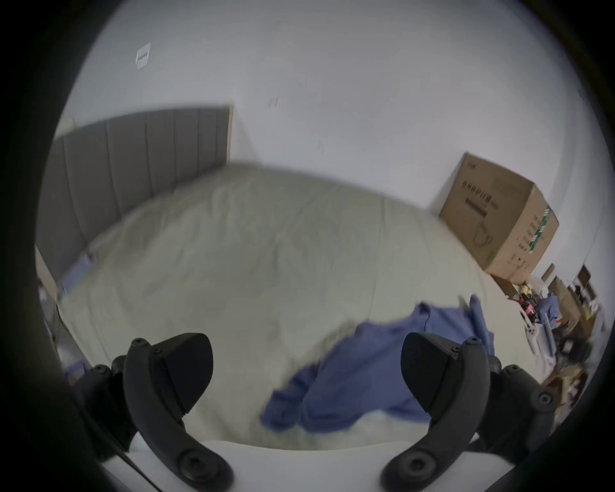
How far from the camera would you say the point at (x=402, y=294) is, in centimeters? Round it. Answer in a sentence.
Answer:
The range from the camera to the point at (x=402, y=294) is 39 cm.
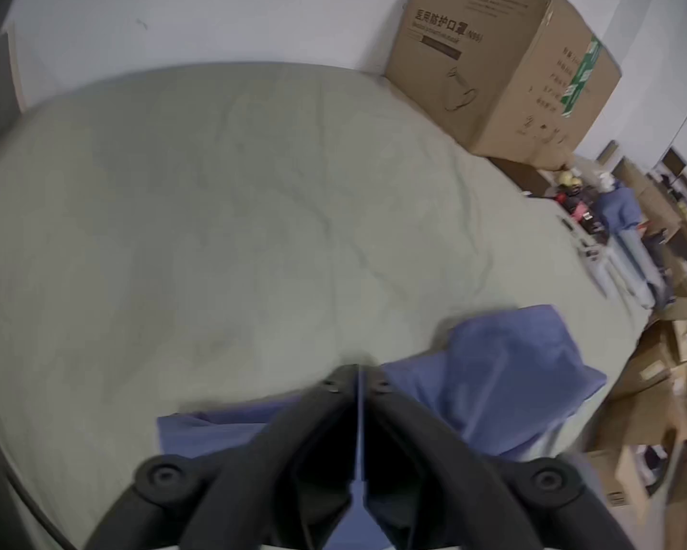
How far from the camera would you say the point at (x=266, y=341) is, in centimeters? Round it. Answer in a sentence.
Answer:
The range from the camera to the point at (x=266, y=341) is 24 cm.
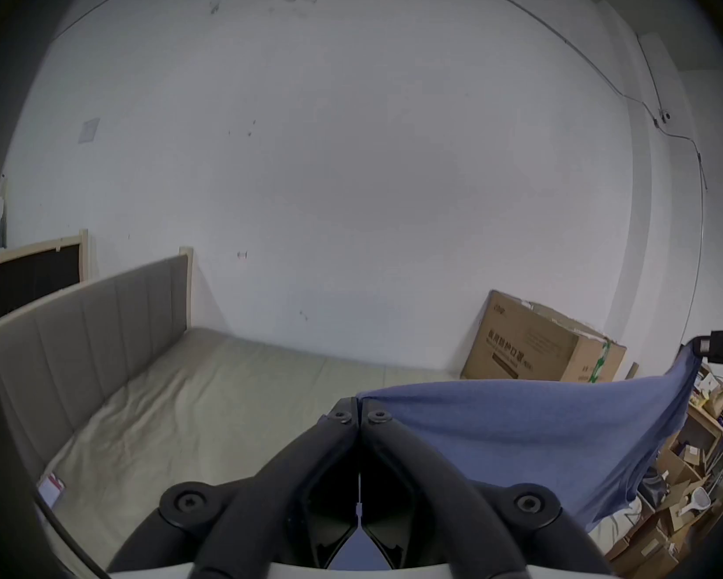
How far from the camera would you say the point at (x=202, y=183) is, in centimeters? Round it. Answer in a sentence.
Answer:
The range from the camera to the point at (x=202, y=183) is 92 cm.
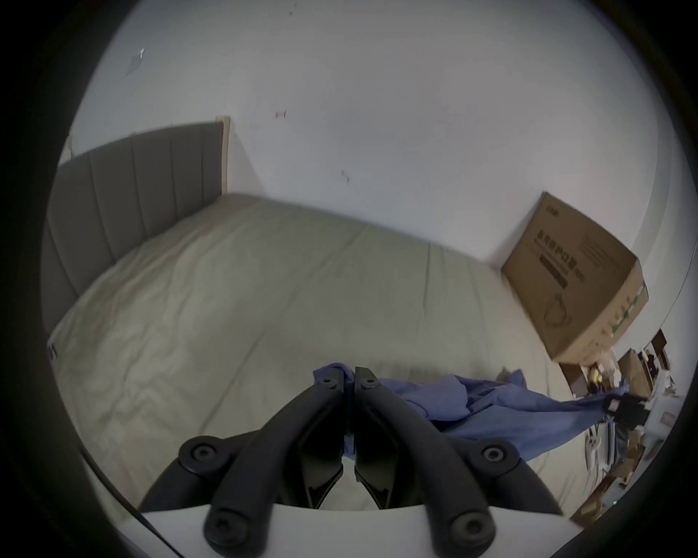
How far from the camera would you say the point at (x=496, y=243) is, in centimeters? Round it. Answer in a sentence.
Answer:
The range from the camera to the point at (x=496, y=243) is 86 cm.
